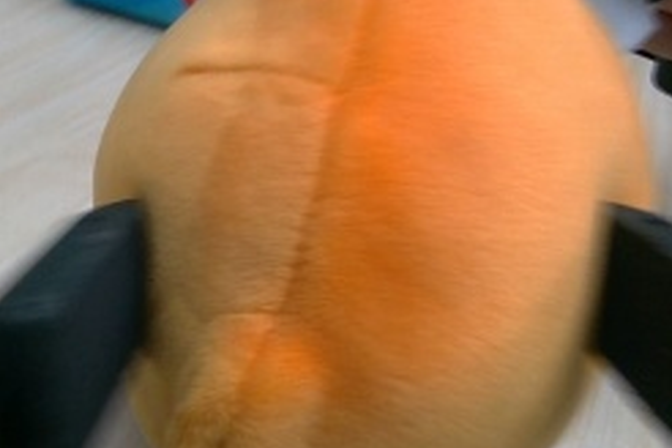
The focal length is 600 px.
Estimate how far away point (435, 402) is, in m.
0.070
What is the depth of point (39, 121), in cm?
23.0
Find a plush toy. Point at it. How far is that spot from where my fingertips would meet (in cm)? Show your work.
Where the fingertips would meet: pixel (361, 233), depth ≈ 11.4 cm
Plush toy: pixel (375, 181), depth ≈ 7.2 cm
Forward = object depth - fingertip depth = 7.2 - 11.4 = -4.2 cm
Right of the fingertips ≈ -0.2 cm
Down from the fingertips ≈ -0.9 cm
Total distance = √(forward² + right² + down²) = √((-4.2)² + (-0.2)² + (-0.9)²) = 4.3 cm
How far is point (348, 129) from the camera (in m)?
0.074
